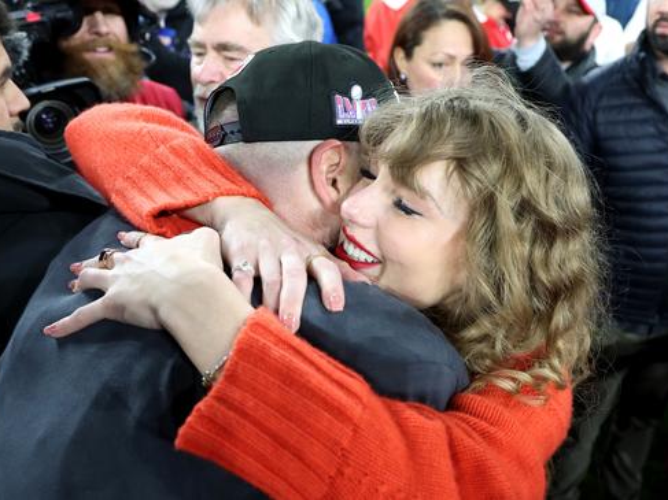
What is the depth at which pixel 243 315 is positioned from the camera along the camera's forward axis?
1056 millimetres

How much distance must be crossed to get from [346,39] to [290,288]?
12.2ft

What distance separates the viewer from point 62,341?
113 cm

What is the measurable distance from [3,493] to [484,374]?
74 centimetres

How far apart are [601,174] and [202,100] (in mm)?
1496

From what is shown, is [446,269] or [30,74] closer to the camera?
[446,269]

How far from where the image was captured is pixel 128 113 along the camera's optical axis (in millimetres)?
1767

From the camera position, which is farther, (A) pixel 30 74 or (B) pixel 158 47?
(B) pixel 158 47

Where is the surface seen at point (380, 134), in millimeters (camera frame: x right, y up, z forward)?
(86, 213, 1479)

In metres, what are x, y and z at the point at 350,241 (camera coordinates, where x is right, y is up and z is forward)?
(0.03, 0.01, 1.43)

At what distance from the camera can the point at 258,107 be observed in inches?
58.4

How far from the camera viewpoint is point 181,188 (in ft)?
4.71

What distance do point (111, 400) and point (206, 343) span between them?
5.7 inches

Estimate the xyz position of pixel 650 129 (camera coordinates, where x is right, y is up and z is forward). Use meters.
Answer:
(1.13, 0.43, 2.86)

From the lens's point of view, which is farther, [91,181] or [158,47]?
[158,47]

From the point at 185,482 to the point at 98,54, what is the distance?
239cm

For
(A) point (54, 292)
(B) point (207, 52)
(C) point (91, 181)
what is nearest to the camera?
(A) point (54, 292)

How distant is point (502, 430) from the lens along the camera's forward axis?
3.76 feet

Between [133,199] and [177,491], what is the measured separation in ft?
1.89

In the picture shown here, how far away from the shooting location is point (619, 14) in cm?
437

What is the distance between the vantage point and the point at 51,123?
8.00 ft

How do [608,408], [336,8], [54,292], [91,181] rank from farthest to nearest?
[336,8] > [608,408] > [91,181] > [54,292]

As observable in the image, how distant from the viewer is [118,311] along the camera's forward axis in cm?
111
